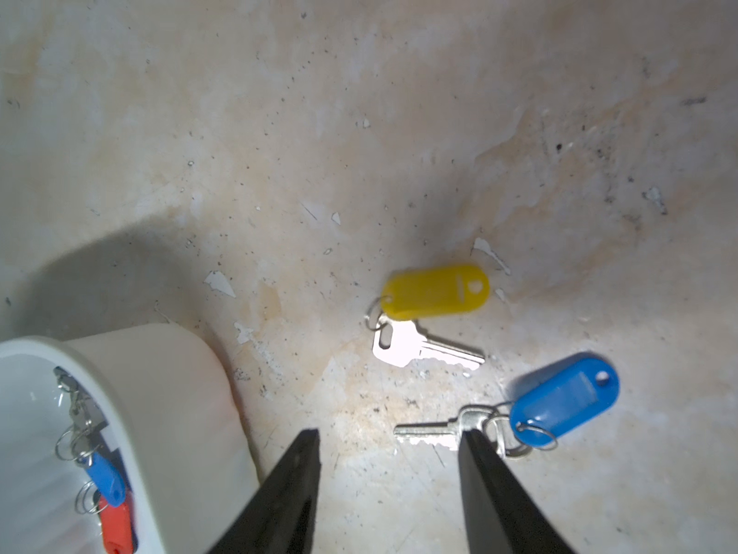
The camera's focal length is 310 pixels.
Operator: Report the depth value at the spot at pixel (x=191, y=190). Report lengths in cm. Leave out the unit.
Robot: 17.3
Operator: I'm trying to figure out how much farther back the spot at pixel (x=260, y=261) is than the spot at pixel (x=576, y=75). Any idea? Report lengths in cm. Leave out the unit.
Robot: 4.8
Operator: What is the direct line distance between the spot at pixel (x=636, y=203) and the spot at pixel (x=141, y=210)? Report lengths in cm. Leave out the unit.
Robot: 24.8
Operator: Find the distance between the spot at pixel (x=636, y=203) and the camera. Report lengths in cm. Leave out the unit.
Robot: 11.9
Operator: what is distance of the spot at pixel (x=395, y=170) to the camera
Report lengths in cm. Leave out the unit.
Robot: 14.2
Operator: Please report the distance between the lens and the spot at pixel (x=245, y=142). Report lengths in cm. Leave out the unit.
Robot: 16.1
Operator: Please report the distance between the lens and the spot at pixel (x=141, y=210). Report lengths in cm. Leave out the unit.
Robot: 18.5
